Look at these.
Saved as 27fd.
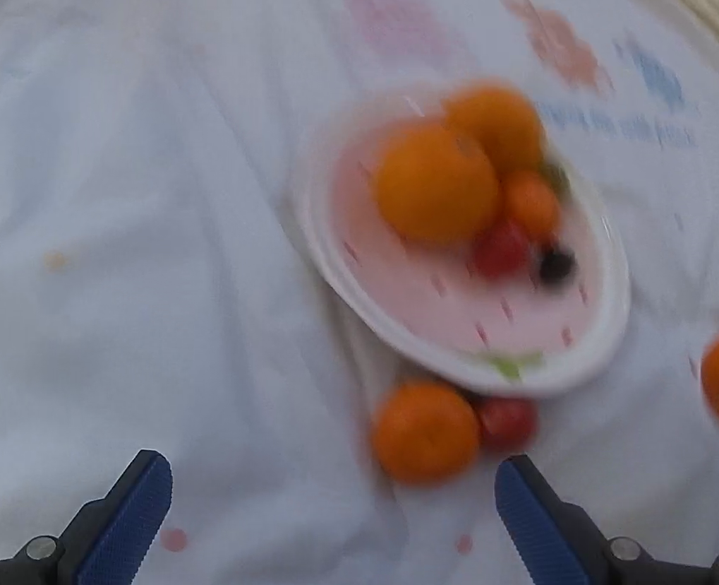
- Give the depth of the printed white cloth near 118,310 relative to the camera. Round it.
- About 16 centimetres
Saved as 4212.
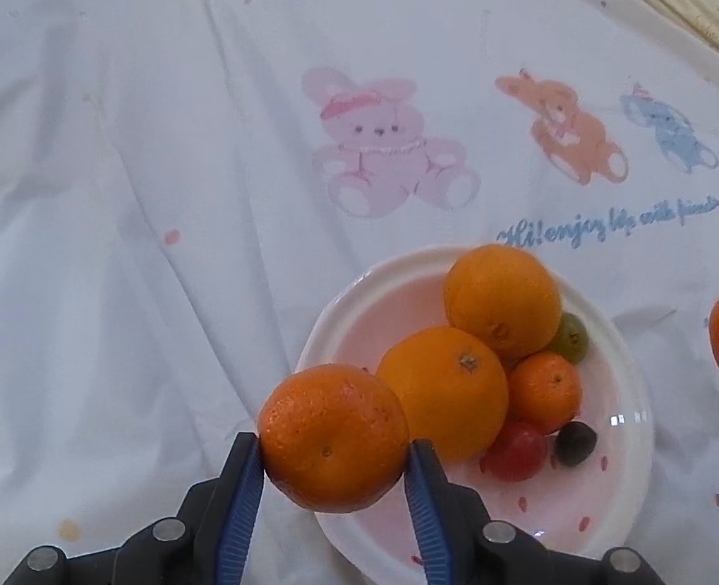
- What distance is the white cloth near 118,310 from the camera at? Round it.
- About 20 centimetres
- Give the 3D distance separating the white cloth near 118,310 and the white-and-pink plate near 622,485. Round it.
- About 28 centimetres
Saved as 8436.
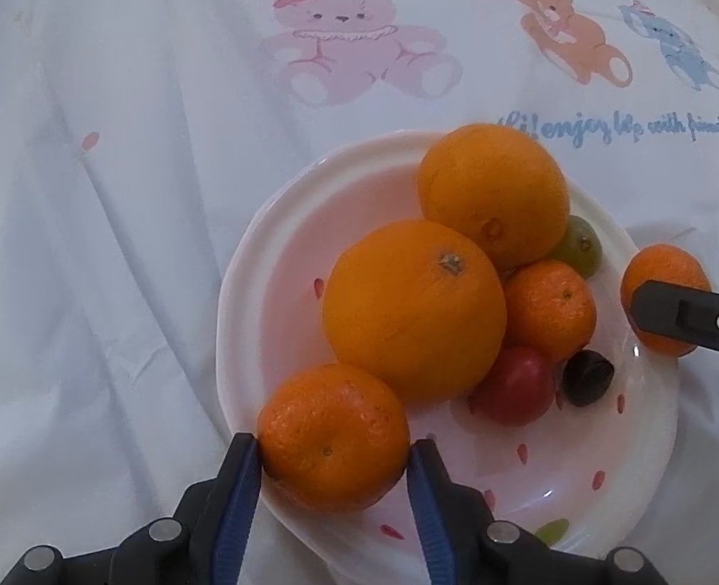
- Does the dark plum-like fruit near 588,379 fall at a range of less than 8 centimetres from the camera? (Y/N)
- N
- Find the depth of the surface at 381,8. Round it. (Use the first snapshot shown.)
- About 31 centimetres
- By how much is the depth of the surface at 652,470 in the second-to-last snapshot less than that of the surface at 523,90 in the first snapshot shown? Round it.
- 10 centimetres
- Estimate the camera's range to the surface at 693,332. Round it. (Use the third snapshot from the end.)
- About 25 centimetres
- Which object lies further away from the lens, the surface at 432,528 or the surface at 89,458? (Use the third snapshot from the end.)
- The surface at 432,528
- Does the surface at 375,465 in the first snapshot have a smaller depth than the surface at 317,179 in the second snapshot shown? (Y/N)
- Y
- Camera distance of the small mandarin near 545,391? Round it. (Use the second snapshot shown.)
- About 20 centimetres
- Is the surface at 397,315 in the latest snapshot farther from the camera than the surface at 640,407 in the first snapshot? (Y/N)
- N
